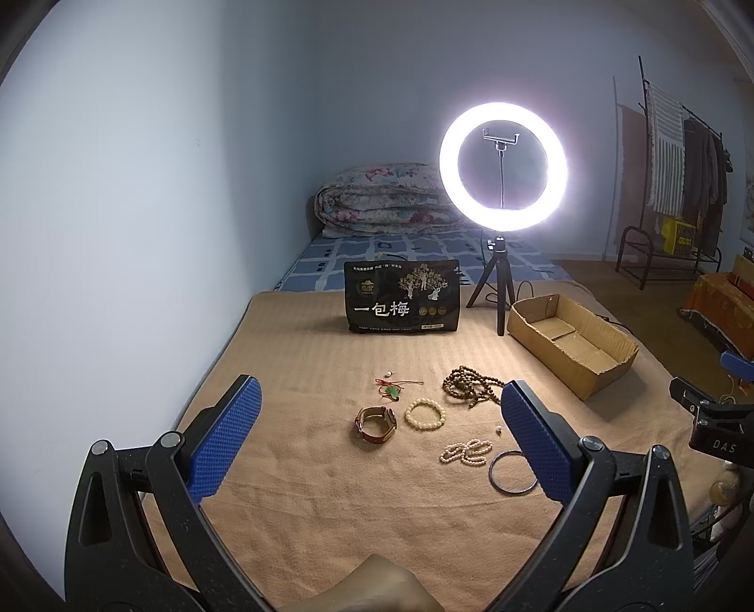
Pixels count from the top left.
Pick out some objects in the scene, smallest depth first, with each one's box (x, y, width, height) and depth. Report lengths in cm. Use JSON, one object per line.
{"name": "pearl necklace", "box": [439, 439, 53, 27], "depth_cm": 33.4}
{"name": "brown leather watch", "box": [354, 406, 43, 38], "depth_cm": 39.5}
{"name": "brown wooden bead necklace", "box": [442, 365, 62, 44], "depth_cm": 45.5}
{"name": "cardboard box", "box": [508, 294, 131, 106], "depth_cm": 47.3}
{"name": "ring light", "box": [439, 103, 128, 129], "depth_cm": 53.4}
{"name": "black snack package", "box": [344, 259, 116, 73], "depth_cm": 59.0}

